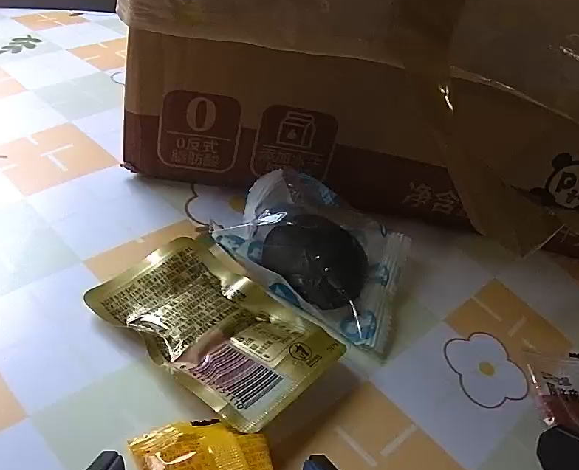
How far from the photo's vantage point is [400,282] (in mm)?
252

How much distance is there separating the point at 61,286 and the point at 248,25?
12.8cm

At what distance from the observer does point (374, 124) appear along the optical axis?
24.8cm

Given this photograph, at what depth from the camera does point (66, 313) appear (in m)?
0.193

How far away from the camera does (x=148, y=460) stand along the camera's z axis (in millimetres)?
140

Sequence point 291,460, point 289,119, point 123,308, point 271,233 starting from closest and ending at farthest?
point 291,460 < point 123,308 < point 271,233 < point 289,119

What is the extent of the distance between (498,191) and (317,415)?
120 millimetres

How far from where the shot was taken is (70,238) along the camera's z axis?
8.81 inches

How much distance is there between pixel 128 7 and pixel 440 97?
0.446ft

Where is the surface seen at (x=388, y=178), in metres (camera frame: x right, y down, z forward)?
(0.048, -0.029, 0.269)

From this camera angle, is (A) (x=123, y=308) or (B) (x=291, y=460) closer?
(B) (x=291, y=460)

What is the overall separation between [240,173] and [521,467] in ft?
0.591

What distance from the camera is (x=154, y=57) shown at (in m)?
0.223

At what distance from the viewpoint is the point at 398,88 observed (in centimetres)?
23.4

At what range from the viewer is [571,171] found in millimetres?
266

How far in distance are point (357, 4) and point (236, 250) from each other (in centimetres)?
11.2

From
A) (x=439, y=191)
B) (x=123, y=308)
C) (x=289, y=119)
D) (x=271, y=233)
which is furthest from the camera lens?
(x=439, y=191)

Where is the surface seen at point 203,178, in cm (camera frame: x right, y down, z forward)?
(-4.1, -2.8, 26.5)

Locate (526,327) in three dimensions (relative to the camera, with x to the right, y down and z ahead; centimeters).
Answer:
(11.7, 4.0, 25.1)

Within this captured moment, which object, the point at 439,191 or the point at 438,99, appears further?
the point at 439,191

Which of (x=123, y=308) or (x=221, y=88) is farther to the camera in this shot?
(x=221, y=88)

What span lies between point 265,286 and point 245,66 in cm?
9.3

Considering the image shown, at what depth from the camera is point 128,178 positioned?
26.5 centimetres
